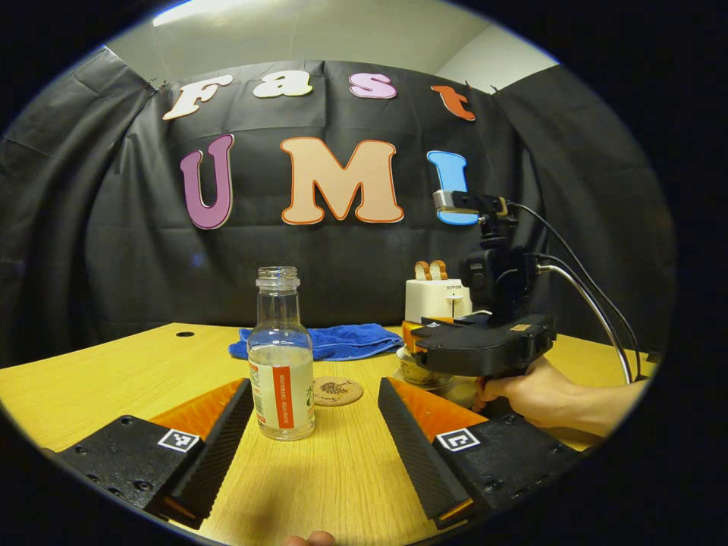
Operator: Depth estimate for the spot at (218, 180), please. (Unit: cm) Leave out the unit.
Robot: 56.5
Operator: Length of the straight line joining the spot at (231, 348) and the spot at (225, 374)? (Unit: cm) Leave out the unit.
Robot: 9.4
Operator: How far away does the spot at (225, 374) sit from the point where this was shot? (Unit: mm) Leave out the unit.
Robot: 321
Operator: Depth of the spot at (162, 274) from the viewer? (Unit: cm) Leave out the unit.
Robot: 56.3
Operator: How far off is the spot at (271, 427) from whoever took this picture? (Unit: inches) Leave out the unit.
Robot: 7.0
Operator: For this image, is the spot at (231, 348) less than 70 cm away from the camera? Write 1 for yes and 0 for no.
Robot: 1
